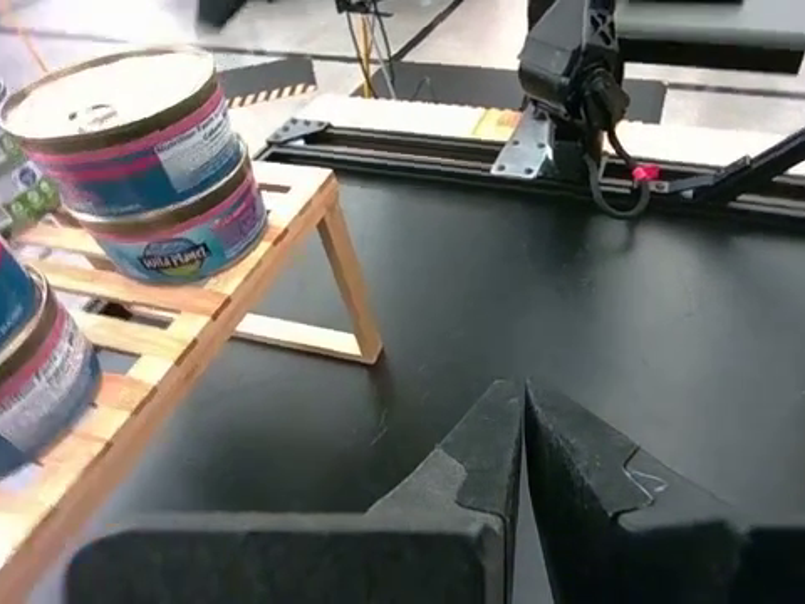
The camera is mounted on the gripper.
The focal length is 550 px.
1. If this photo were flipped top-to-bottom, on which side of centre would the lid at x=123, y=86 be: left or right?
left
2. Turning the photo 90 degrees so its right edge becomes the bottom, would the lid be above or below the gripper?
above
